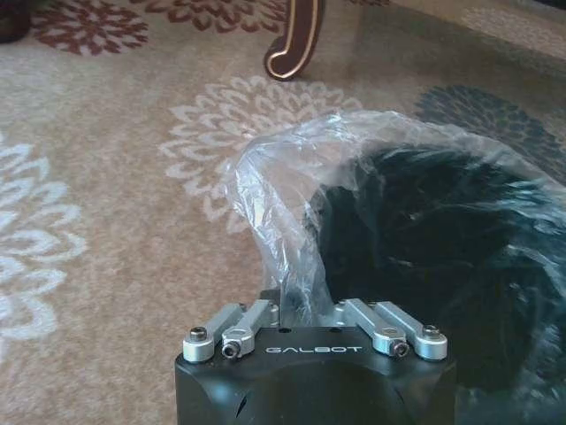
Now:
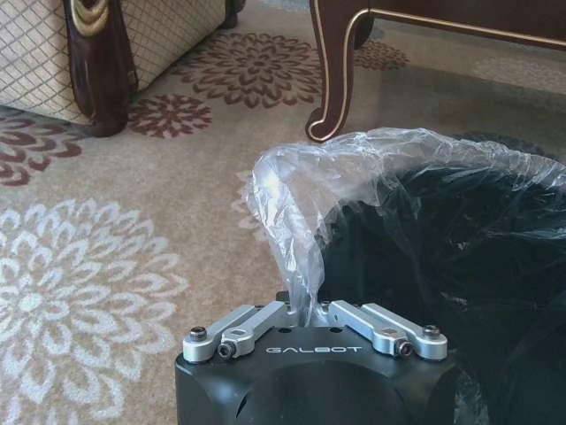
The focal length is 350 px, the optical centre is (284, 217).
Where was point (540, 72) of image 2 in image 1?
[531, 29]
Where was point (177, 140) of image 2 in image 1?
[98, 59]
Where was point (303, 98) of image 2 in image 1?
[266, 26]
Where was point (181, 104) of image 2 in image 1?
[109, 14]
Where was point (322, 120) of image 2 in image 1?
[284, 52]
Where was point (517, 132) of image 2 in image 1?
[503, 91]
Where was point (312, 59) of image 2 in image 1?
out of view
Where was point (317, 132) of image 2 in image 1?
[278, 66]
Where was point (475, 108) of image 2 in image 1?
[460, 60]
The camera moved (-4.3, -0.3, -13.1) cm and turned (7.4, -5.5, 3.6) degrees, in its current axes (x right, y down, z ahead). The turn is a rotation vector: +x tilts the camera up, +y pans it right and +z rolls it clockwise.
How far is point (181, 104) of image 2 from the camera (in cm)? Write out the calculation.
Same point in image 1: (109, 14)
Lens distortion: small
Corrected for the turn = (109, 14) rotated by (-7.4, 5.5, -3.6) degrees = (148, 86)
Parallax in x = 148 − 181 = -33 px
Pixels from centre = 148 − 284 = -136 px
Depth = (focal length × move right − pixels from centre × move ahead) ÷ parallax = (350 × (-4.3) − (-136) × (-13.1)) ÷ (-33) = (-1505 − 1781.6) ÷ (-33) = -3286.6 ÷ (-33) = 99.6 cm
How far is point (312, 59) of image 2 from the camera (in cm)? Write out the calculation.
Same point in image 1: out of view, so can't triangulate
Depth by eye ≈ 128.5 cm
